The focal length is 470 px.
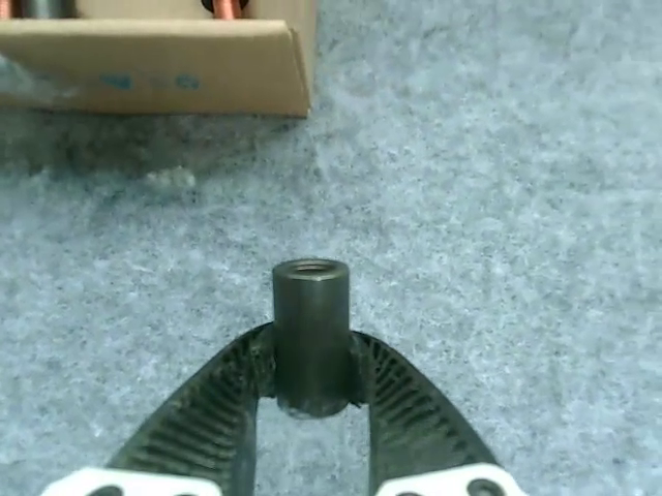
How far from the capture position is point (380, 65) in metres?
0.178

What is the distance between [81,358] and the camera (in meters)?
0.166

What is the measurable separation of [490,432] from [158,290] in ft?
0.412

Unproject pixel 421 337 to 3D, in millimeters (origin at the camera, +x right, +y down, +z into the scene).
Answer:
(27, 31, 163)

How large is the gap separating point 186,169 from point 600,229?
0.152 m

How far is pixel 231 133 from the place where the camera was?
17.6cm

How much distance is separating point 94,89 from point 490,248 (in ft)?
0.484

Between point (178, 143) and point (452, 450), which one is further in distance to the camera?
point (178, 143)

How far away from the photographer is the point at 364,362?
4.40 inches

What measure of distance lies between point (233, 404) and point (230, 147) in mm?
109

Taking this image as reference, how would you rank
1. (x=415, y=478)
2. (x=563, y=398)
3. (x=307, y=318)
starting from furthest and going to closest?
(x=563, y=398) → (x=307, y=318) → (x=415, y=478)

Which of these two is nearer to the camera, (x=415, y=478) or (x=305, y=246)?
(x=415, y=478)

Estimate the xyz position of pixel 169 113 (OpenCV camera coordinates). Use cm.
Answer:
(-6.6, -5.1, 17.7)

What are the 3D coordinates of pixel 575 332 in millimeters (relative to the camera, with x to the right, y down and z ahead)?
(80, 29, 162)

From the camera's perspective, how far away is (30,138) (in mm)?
178

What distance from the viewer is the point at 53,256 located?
0.172 meters

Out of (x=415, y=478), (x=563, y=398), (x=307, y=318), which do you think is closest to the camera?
(x=415, y=478)

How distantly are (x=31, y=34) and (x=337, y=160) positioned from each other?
9.9cm

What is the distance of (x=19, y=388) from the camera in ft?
0.542

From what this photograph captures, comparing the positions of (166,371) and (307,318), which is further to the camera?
(166,371)

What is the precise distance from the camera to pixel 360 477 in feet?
0.515

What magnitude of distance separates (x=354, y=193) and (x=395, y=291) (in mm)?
39

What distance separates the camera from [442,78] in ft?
0.581
